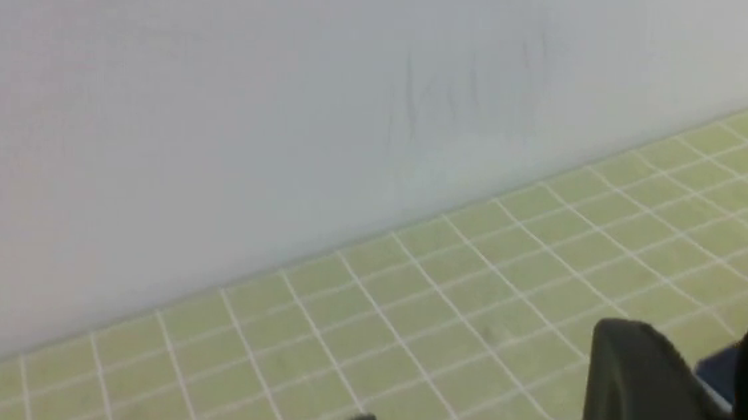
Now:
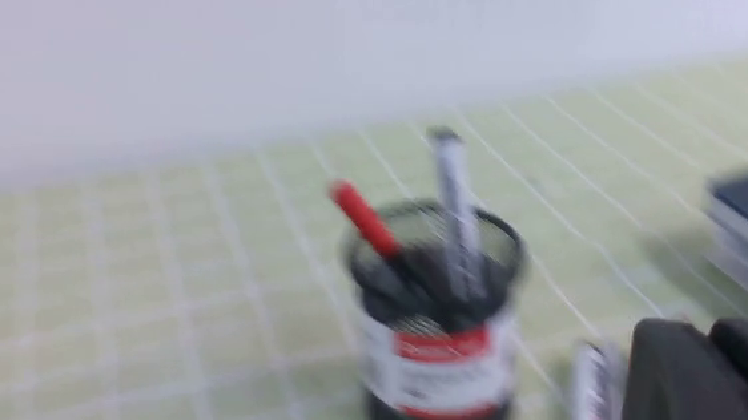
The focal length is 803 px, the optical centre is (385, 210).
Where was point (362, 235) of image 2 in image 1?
out of view
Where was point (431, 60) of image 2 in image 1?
[348, 174]
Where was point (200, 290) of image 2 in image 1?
out of view
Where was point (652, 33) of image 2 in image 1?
[594, 103]
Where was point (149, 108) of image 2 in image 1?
[11, 288]
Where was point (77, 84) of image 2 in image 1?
out of view
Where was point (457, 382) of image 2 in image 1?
out of view
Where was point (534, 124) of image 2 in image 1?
[474, 235]
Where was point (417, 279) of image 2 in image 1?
out of view
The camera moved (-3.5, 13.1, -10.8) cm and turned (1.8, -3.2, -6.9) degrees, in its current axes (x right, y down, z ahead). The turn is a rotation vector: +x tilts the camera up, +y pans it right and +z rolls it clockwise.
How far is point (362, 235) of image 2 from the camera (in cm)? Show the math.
Same point in image 1: out of view, so can't triangulate
Depth ≈ 40.7 cm
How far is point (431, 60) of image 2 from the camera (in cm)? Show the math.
Same point in image 1: (348, 174)
Lens distortion: small
Without the rotation = (348, 174) rotated by (-1.8, 3.2, 6.9) degrees = (396, 198)
Disparity in y = 198 − 60 = 138 px
Pixels from centre = 198 − 210 = -12 px
Depth = (focal length × move down − pixels from centre × move ahead) ÷ disparity = (803 × 13.1 − (-12) × (-10.8)) ÷ 138 = (10519.3 − 129.6) ÷ 138 = 10389.7 ÷ 138 = 75.3 cm
